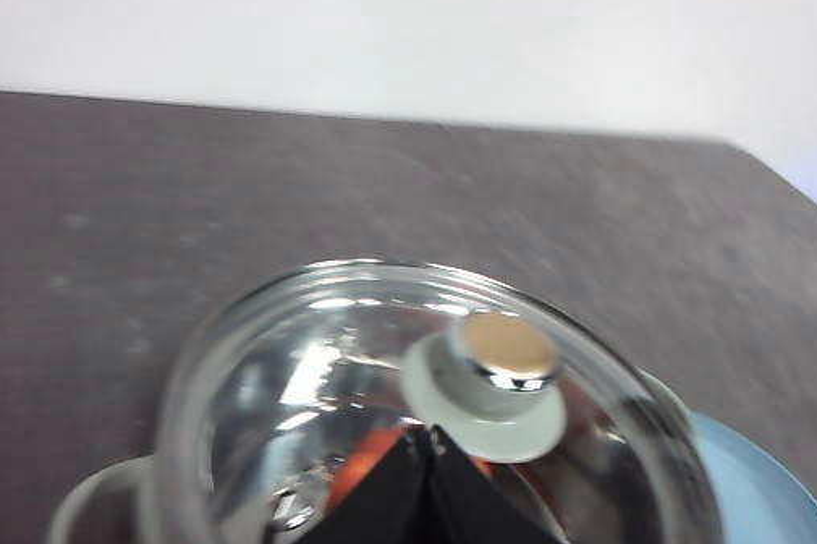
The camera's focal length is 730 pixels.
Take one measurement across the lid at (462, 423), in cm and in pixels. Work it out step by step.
True size ≈ 24.4 cm
Edges: (160, 423), (685, 423)
Size in the image = 685 − 160 = 525 px
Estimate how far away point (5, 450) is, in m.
0.40
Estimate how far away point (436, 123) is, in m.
0.89
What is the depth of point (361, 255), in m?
0.64
